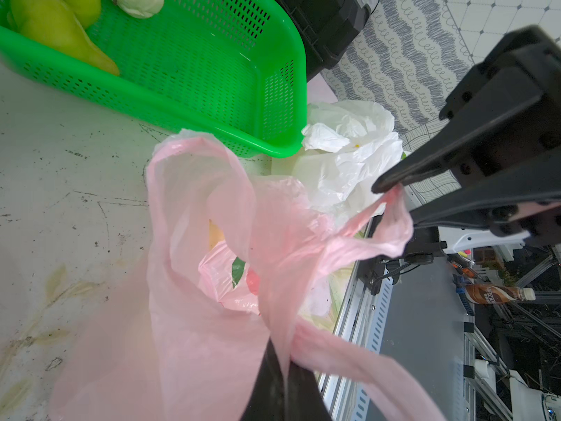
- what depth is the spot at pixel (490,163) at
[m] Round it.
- It's about 0.14m away.
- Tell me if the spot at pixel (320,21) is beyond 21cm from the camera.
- yes
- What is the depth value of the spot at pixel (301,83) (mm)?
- That's 383mm.
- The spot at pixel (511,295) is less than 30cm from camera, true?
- no
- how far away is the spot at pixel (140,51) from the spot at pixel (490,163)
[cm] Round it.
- I'd say 42cm.
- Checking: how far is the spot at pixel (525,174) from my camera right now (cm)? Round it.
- That's 10cm.
